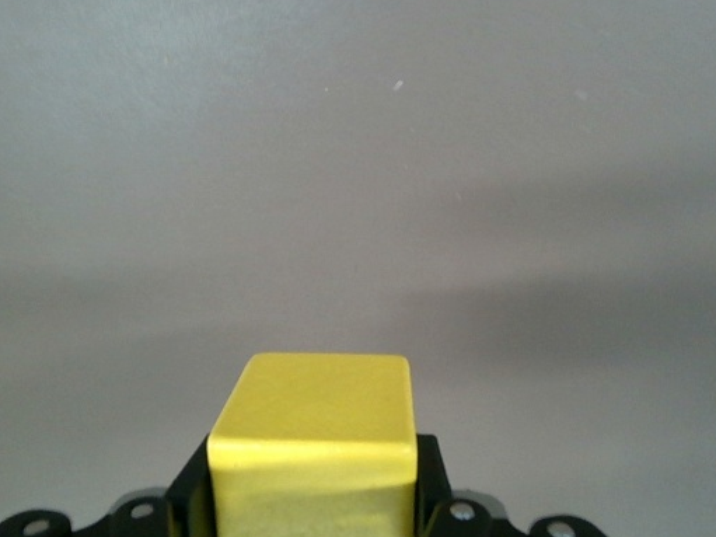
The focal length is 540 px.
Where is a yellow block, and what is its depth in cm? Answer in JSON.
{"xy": [314, 454], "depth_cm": 12.0}
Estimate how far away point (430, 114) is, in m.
0.304
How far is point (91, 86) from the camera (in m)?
0.314
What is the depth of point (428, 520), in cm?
11.9
